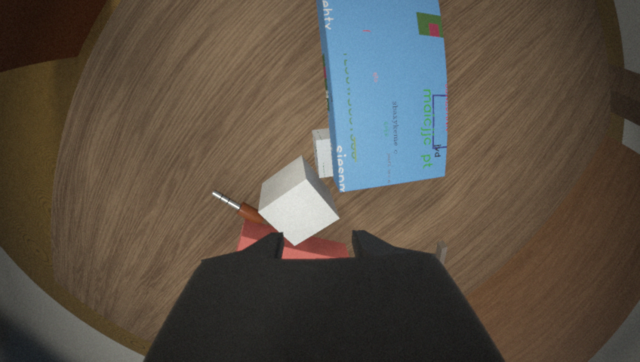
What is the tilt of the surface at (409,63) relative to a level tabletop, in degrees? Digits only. 8
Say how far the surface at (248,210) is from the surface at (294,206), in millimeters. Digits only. 60
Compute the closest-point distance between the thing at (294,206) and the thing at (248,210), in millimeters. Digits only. 20
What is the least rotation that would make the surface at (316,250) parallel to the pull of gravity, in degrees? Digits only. 1
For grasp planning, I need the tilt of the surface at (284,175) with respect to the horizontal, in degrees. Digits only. 90
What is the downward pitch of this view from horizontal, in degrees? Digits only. 61
